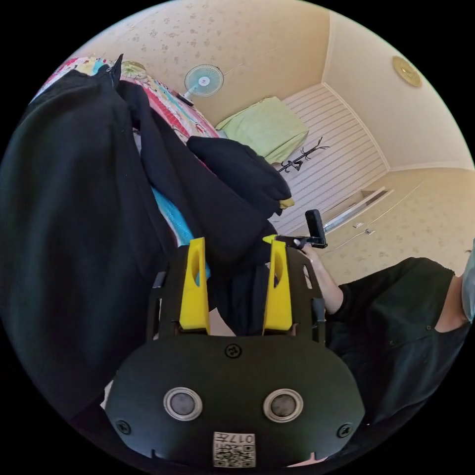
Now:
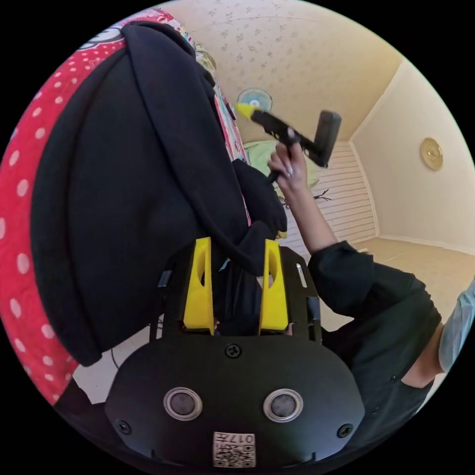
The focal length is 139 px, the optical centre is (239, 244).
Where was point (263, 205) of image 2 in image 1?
[246, 176]
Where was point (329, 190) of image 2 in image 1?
[323, 137]
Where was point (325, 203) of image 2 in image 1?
[324, 153]
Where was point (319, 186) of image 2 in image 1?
[312, 137]
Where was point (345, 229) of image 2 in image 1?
[355, 174]
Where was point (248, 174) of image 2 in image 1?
[212, 149]
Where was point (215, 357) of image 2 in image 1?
on the gripper
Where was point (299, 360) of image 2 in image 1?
on the gripper
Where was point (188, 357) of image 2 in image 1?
on the gripper
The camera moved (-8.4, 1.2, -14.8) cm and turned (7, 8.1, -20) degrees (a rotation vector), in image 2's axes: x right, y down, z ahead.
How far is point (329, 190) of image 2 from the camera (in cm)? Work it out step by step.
Match in image 1: (323, 137)
Lens distortion: too large to triangulate
Depth by eye ≈ 228.2 cm
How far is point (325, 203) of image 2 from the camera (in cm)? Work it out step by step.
Match in image 1: (324, 153)
Lens distortion: too large to triangulate
Depth by eye ≈ 233.4 cm
